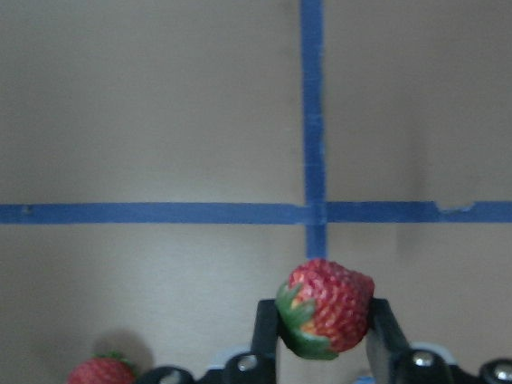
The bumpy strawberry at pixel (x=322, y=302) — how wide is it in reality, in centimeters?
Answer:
Somewhere near 3.0 cm.
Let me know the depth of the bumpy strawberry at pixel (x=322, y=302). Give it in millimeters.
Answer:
I'd say 132 mm.
